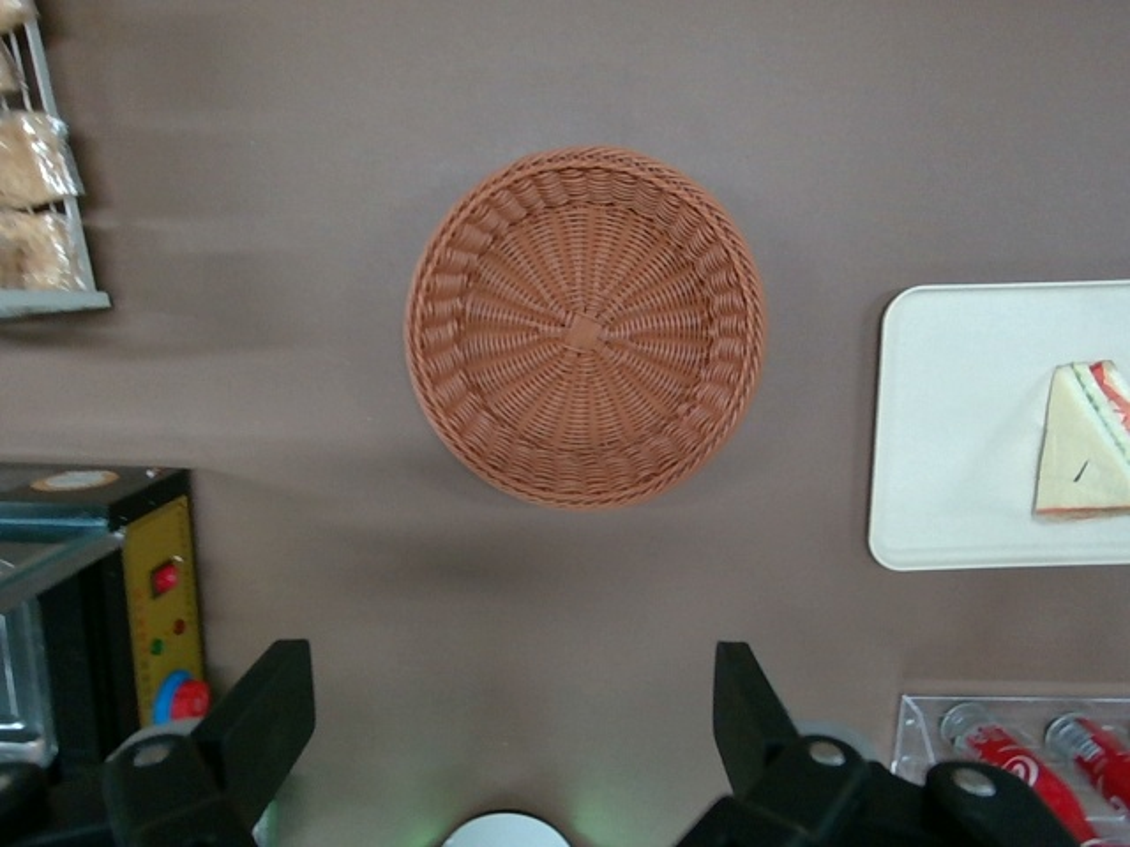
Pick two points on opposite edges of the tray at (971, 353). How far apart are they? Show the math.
Physical size: about 26.9 cm
Opposite edges: (999, 284), (999, 567)
Size in pixels = 567 - 284 = 283 px
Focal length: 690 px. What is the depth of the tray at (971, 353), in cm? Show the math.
Depth = focal length * physical size / size in pixels = 690 * 26.9 / 283 = 65.6 cm
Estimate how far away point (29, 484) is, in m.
0.566
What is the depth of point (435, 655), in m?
0.677
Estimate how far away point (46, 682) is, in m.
0.533
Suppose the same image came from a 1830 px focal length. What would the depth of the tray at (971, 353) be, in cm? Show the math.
Depth = focal length * physical size / size in pixels = 1830 * 26.9 / 283 = 173.9 cm
